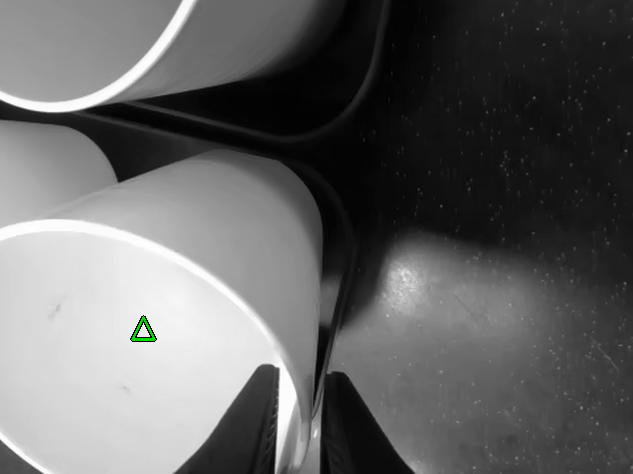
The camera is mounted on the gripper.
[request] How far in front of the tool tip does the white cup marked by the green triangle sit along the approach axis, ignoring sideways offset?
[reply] Around 3.2 centimetres to go.
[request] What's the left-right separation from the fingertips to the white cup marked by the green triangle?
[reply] It's 4.8 centimetres to the left.
